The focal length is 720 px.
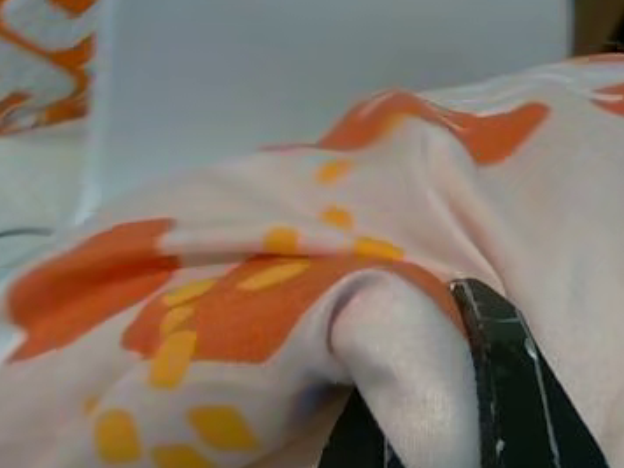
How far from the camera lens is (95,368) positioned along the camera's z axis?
4.82 inches

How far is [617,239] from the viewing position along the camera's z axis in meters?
0.12

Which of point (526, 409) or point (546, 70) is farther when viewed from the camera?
point (546, 70)

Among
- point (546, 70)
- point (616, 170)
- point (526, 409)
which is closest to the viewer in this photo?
point (526, 409)

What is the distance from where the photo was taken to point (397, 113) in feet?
0.55

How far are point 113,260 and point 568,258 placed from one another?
87mm

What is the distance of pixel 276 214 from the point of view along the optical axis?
0.447 ft

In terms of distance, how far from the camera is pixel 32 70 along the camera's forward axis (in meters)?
1.17

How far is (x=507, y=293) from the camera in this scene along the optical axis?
0.11 metres

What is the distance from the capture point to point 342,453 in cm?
7.4

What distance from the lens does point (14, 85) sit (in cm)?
117.8

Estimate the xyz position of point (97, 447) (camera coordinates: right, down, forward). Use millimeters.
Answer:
(-33, 33, 114)

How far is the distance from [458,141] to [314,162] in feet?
0.11

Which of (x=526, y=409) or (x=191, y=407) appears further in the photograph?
(x=191, y=407)

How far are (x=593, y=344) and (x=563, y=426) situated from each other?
3.3cm

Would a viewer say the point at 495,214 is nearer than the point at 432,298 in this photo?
No

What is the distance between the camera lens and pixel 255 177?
0.521 ft

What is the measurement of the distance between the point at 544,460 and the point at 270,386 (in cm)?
3.7

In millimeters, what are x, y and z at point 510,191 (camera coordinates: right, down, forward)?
(39, -8, 134)

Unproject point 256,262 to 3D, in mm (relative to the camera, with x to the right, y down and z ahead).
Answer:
(-9, 5, 126)

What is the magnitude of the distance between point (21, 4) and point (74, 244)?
1078mm

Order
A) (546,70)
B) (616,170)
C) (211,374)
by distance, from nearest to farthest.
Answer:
(211,374) < (616,170) < (546,70)
